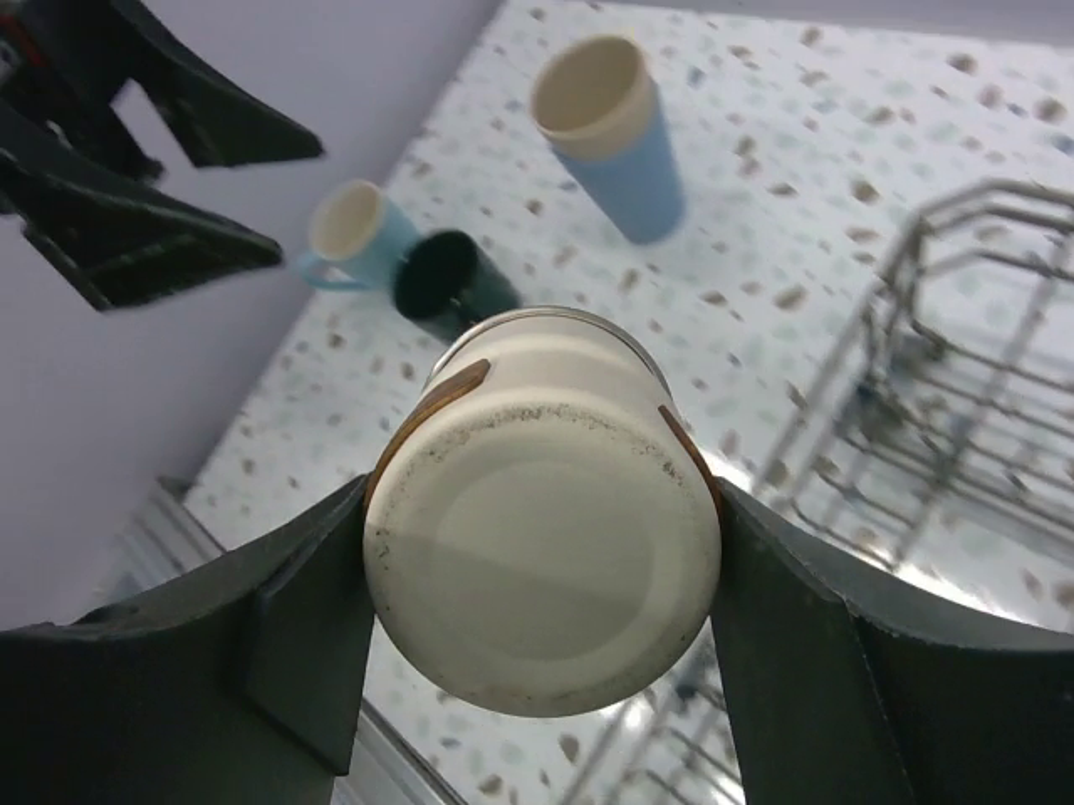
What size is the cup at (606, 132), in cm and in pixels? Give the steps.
Actual span ≈ 16.6 cm
Opposite edges: (572, 48), (652, 242)
Apparent span = √((652 − 572)² + (242 − 48)²) = 210 px
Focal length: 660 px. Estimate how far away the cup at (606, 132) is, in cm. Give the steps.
Depth = focal length × actual span ÷ apparent span = 660 × 16.6 ÷ 210 = 52.2 cm
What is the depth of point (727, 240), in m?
0.545
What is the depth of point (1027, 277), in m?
0.439
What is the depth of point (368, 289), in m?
0.669
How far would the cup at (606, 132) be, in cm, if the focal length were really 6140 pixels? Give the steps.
Depth = focal length × actual span ÷ apparent span = 6140 × 16.6 ÷ 210 = 485.4 cm
